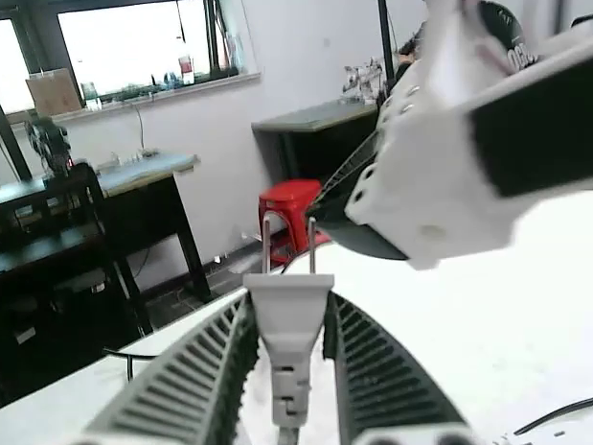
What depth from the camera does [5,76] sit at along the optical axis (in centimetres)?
187.5

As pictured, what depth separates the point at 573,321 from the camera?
330mm

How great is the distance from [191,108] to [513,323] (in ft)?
6.77

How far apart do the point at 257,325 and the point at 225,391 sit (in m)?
0.03

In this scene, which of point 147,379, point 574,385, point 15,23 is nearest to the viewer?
point 147,379

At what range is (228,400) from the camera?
91 mm

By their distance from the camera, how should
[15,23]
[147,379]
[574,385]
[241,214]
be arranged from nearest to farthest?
[147,379] → [574,385] → [15,23] → [241,214]

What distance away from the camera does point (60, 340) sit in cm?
150.5

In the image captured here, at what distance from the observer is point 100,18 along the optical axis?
6.554 ft

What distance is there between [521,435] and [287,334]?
22.1 cm

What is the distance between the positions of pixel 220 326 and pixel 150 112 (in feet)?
7.13

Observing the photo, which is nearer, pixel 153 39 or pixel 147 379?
pixel 147 379

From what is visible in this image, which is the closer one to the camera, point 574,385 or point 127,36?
point 574,385

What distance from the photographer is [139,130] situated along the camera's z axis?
82.06 inches

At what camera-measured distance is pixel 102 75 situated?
2040mm

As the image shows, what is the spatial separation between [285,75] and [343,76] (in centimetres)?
38.3

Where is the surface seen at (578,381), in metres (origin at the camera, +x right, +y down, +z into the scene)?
(0.183, 0.103, 0.282)

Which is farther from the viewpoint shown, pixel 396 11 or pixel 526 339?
pixel 396 11

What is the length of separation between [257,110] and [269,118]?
0.282 ft

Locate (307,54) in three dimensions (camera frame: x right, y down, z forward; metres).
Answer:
(0.064, -0.945, 2.437)

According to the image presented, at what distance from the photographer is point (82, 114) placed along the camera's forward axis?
192.7cm

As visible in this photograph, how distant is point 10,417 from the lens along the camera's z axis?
45.8 centimetres

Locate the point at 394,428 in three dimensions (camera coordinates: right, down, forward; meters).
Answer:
(0.018, 0.038, 0.081)
